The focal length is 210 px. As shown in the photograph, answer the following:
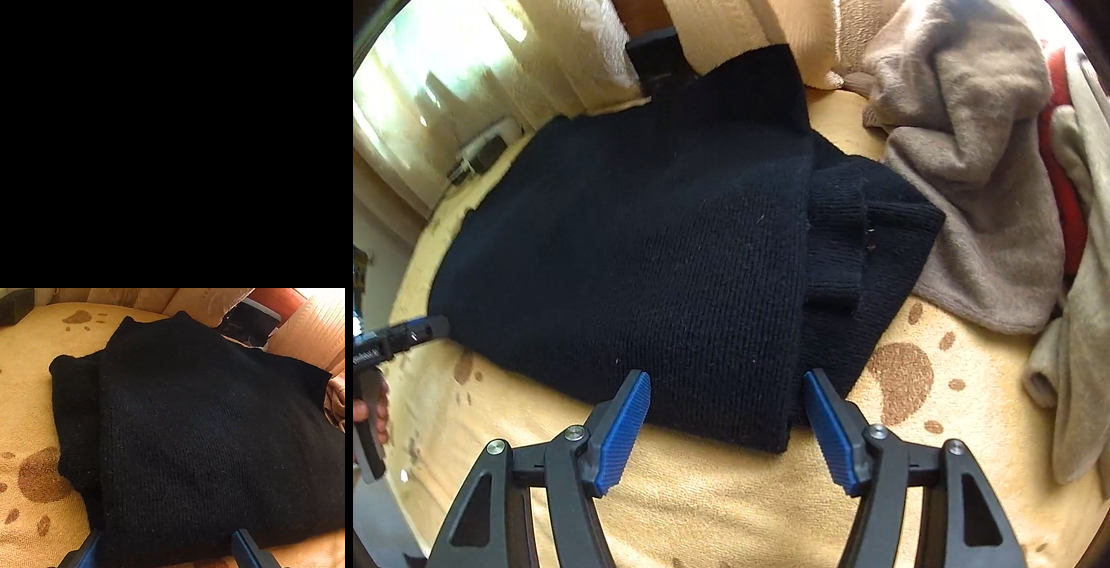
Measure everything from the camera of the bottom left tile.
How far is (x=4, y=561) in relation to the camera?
0.238ft

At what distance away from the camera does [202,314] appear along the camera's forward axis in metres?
0.305

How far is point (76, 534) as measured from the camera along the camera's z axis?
101 millimetres

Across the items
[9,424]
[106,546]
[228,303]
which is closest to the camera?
[106,546]

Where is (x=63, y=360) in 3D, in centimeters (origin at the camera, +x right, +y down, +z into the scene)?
(-9.6, -6.7, 16.4)

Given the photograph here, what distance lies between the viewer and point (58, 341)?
0.185m

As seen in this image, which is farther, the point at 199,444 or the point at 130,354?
the point at 130,354

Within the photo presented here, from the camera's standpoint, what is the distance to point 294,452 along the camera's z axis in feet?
0.521

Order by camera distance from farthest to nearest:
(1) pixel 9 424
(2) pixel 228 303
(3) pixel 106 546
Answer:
(2) pixel 228 303
(1) pixel 9 424
(3) pixel 106 546

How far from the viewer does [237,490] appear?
0.114 m

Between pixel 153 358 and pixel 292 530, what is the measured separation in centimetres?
17.7

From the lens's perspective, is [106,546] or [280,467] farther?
[280,467]

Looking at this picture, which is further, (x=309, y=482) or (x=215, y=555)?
(x=309, y=482)

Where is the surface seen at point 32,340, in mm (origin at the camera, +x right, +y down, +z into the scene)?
(-148, -105, 175)

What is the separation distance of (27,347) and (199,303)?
0.244 metres

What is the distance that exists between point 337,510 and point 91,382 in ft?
0.848

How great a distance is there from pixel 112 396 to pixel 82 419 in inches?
1.10

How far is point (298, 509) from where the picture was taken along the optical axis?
0.416ft

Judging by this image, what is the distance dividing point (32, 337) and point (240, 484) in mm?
249

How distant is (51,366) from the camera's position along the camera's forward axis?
0.518 ft

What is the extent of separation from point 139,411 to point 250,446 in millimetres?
78

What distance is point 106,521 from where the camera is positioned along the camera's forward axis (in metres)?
0.085

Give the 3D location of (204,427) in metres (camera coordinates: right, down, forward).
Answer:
(0.020, -0.001, 0.133)
